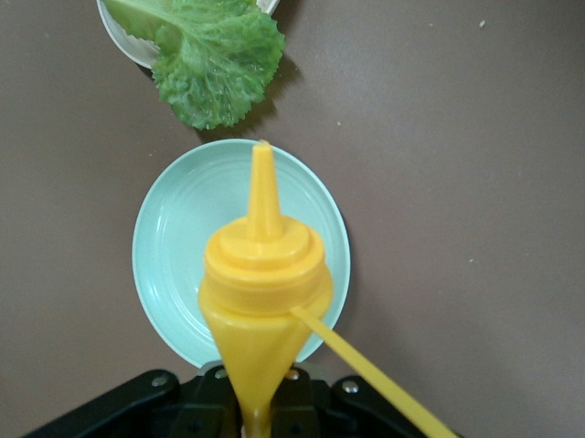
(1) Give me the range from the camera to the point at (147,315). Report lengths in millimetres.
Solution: 316 mm
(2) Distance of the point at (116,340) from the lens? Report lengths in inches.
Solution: 14.2 in
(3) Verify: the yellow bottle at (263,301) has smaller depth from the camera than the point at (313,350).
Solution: yes
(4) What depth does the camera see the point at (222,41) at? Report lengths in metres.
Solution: 0.279 m
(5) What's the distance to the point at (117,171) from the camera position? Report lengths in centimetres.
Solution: 35.9 cm
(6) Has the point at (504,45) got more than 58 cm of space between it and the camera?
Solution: no
